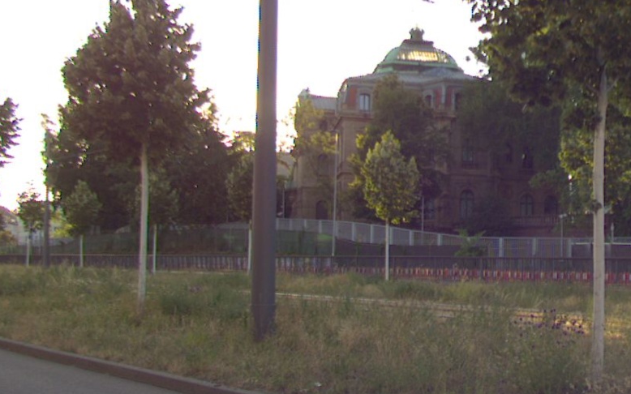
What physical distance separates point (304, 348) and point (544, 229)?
190ft

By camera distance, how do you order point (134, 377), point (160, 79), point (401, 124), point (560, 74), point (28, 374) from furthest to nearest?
1. point (401, 124)
2. point (160, 79)
3. point (28, 374)
4. point (134, 377)
5. point (560, 74)

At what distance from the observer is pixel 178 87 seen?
14784 mm

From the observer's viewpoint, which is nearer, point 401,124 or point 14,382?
point 14,382

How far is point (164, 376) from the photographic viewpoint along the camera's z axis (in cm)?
911

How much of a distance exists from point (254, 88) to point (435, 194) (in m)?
59.1

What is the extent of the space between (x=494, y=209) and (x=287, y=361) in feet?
191

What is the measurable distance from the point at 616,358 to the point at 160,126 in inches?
382

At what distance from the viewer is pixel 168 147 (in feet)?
50.6

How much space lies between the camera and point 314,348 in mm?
10535

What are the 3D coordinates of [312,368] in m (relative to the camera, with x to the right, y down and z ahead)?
(-0.01, 1.87, 9.15)

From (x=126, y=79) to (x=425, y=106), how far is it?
209ft

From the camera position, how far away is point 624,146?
22416 millimetres

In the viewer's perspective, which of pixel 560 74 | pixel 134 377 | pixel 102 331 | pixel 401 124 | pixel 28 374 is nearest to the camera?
pixel 560 74

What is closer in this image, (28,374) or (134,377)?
(134,377)

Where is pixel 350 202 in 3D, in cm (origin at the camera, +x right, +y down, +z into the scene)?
(330, 48, 7161)

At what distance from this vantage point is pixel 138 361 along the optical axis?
10301 mm

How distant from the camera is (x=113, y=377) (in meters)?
9.88

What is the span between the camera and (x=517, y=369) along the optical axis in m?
9.02

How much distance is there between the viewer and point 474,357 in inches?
370

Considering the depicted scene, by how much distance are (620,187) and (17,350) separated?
16704 millimetres

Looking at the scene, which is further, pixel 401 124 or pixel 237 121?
pixel 237 121

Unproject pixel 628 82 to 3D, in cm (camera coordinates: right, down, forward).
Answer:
(303, -110, 751)
